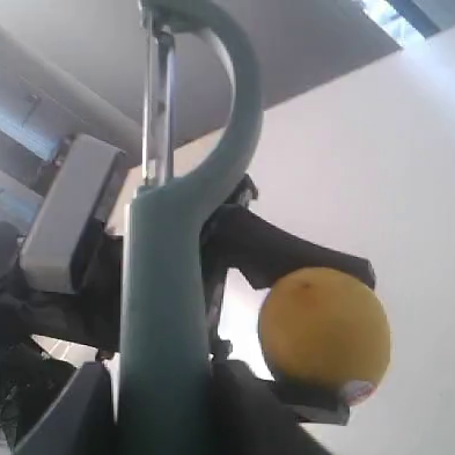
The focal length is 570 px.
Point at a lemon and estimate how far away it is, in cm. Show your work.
Position in the image: (325, 328)
Endpoints: (258, 329), (390, 329)
Span in pixels = 390 − 258 = 132 px
Physical span ≈ 5.5 cm
Depth = focal length × physical span / span in pixels = 570 × 5.5 / 132 = 23.8 cm
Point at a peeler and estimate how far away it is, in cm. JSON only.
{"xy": [167, 349], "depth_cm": 10.5}
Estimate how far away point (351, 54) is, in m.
1.226
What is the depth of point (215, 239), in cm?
28.6
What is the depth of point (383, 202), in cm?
66.3
